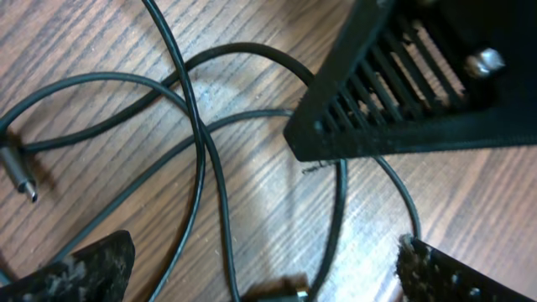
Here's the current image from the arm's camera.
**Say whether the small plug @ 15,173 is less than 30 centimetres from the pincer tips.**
yes

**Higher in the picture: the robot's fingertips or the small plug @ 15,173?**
the small plug @ 15,173

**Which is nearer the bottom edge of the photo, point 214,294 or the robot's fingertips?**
point 214,294

